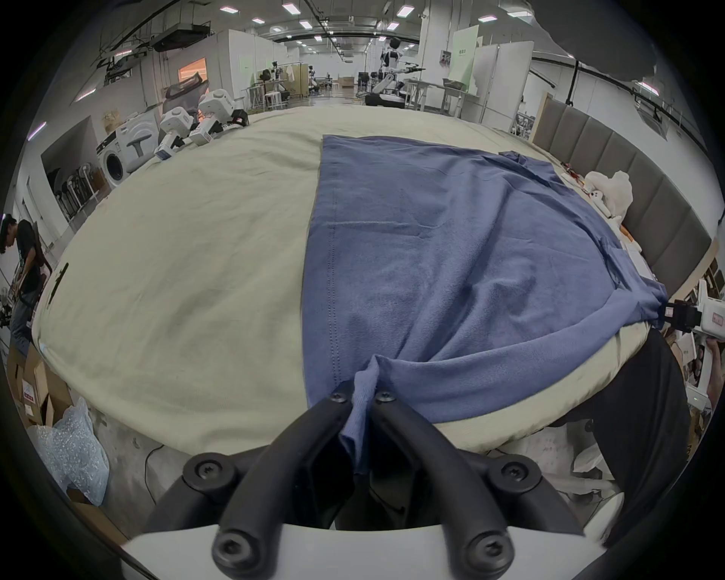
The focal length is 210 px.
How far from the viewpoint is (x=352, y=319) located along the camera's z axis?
0.412 ft

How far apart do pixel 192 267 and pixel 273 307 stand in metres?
0.096

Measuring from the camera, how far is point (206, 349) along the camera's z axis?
109 mm

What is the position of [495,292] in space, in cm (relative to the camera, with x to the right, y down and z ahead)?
(9.8, 0.1, 13.9)

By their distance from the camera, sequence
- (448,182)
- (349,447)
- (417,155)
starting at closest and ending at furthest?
(349,447) → (448,182) → (417,155)

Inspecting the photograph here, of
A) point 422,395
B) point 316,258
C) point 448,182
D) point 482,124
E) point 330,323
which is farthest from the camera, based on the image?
point 482,124

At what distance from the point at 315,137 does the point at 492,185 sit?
34.1 centimetres

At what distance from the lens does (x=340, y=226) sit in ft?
0.580

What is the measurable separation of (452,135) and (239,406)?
706 millimetres

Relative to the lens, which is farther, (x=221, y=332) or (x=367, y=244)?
(x=367, y=244)

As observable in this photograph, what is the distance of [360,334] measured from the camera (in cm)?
12.1

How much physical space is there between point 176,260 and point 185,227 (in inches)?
2.17

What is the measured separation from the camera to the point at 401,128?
44.0 centimetres

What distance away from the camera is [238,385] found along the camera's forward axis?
0.327 feet

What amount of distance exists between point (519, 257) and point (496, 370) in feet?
0.431

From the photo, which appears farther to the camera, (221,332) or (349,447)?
(221,332)

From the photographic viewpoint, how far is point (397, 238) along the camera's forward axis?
172mm

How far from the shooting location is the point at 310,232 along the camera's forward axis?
0.171m

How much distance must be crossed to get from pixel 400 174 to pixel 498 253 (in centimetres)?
16.0

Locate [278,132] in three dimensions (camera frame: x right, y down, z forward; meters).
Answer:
(-0.202, -0.378, 0.396)

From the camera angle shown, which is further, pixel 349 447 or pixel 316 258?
pixel 316 258

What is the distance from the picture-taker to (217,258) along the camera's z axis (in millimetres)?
153

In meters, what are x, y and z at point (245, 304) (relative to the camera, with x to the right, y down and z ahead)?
(-0.079, 0.009, 0.130)
